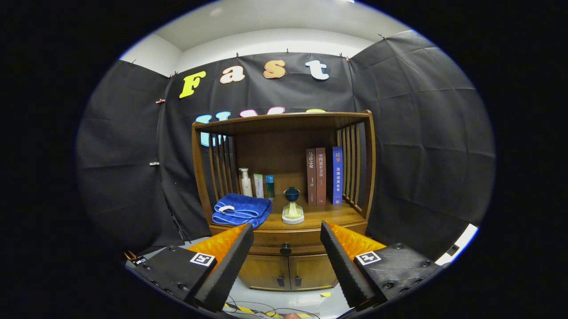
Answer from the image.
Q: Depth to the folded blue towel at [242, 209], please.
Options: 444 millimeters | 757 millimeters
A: 444 millimeters
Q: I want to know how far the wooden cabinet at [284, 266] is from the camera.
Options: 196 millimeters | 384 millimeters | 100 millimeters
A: 384 millimeters
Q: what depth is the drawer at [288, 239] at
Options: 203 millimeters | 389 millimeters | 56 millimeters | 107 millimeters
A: 389 millimeters
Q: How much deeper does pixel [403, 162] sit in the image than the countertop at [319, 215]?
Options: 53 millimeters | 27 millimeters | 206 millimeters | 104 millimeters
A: 206 millimeters
